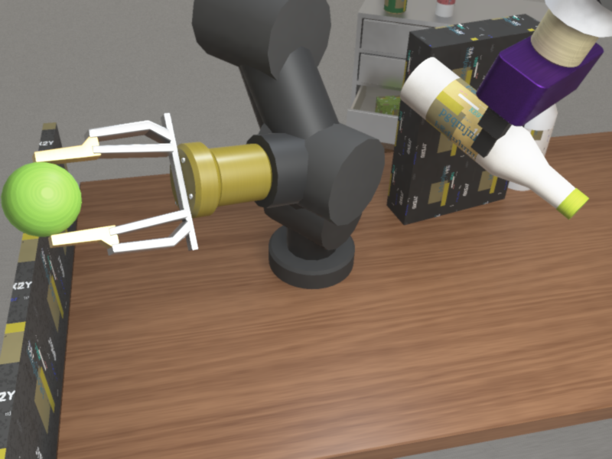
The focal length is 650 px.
**Question:** Which is nearest the camera out of the bottle @ (463, 128) and point (395, 354)?
**Answer:** bottle @ (463, 128)

**Question:** Tell me the depth offset from point (8, 434) to point (366, 13). (Unit: m) Number only.
**Answer:** 1.525

**Question:** Which is at a greater distance from the camera, point (457, 4) or point (422, 68)?
**Answer:** point (457, 4)

**Question:** depth from camera for point (323, 36)
(Unit: m) Number only.
**Answer:** 0.668

**Question:** Looking at this photo, what's the depth of point (304, 288) (m)? Number only.
**Answer:** 0.921

**Question:** How far apart, point to point, are the bottle @ (463, 128) and point (366, 13) (m)? Number only.
**Answer:** 1.545

